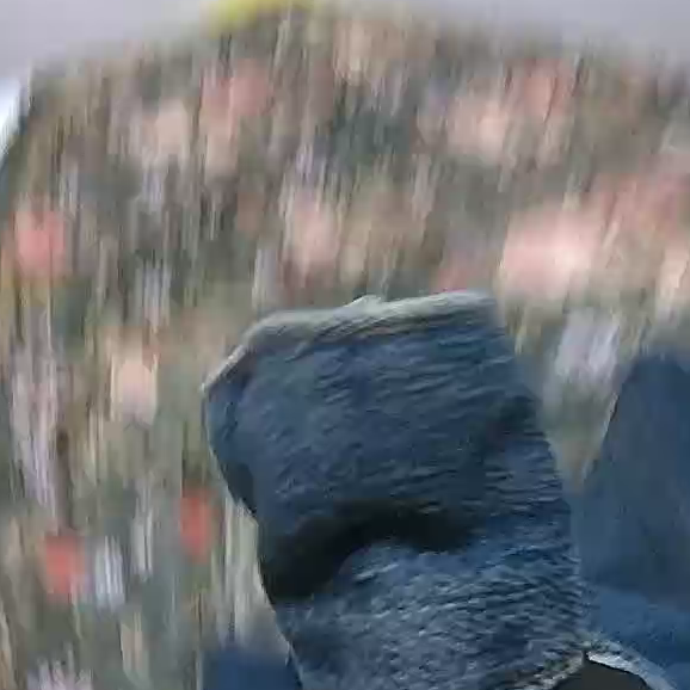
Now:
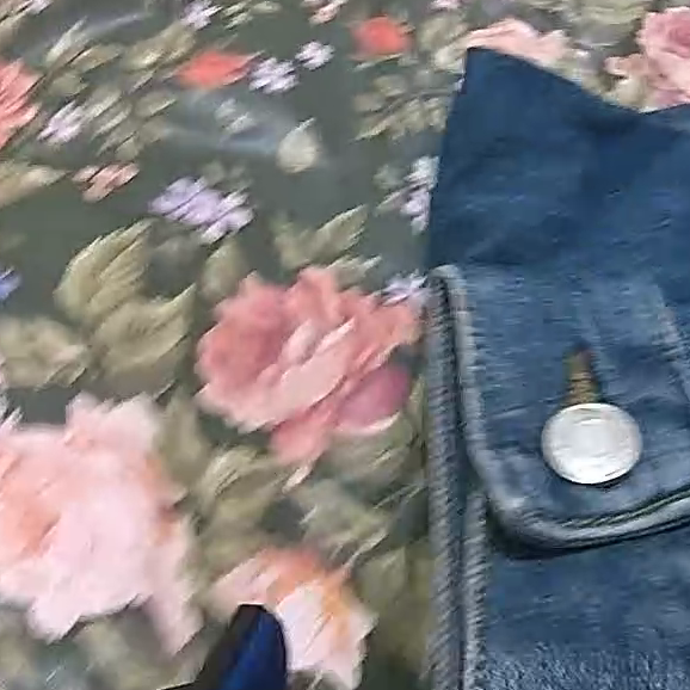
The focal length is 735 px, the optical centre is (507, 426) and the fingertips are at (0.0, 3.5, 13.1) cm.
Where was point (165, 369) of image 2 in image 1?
out of view
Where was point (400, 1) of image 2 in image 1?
[209, 486]
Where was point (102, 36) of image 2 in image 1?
out of view
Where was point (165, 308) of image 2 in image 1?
out of view
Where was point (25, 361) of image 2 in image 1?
out of view
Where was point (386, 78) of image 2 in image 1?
[195, 580]
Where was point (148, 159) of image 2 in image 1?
[20, 652]
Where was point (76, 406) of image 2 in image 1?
out of view
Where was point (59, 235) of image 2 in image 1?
out of view
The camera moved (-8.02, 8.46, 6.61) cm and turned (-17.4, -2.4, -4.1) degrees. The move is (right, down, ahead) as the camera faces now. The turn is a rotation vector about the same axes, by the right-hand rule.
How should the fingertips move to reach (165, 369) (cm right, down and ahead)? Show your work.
Match in image 1: out of view, so can't triangulate
Depth by eye ≈ 16.8 cm
Right of the camera ≈ -8.5 cm
Down from the camera ≈ -1.4 cm
Offset = (right, down, depth) − fingertips = (-8.5, -1.4, 16.8) − (0.0, 3.5, 13.1) = (-8.5, -4.9, 3.7) cm
If I closed now, would that point be between the fingertips? no
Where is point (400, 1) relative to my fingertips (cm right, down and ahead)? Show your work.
Match in image 1: (209, 486)
Lens distortion: too large to triangulate
Depth by eye ≈ 23.9 cm
Right of the camera ≈ -4.0 cm
Down from the camera ≈ -15.8 cm
Offset = (right, down, depth) − fingertips = (-4.0, -15.8, 23.9) − (0.0, 3.5, 13.1) = (-4.0, -19.3, 10.8) cm
If I closed now, would that point be between the fingertips? no
